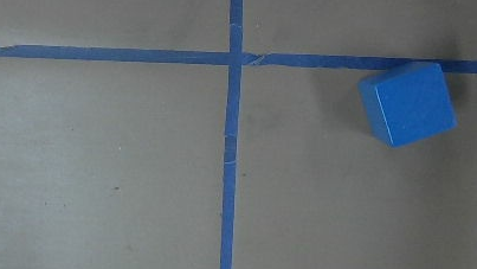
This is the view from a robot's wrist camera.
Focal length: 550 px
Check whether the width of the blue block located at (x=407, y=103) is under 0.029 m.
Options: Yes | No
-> No
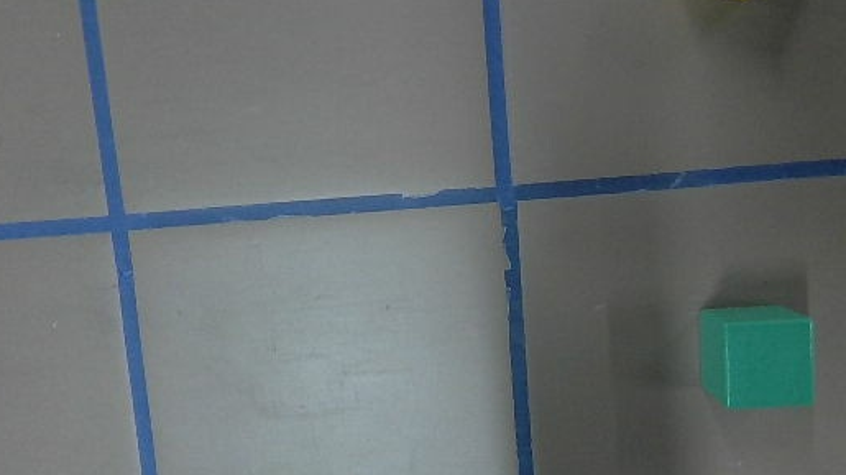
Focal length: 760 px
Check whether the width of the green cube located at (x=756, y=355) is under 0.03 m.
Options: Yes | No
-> No
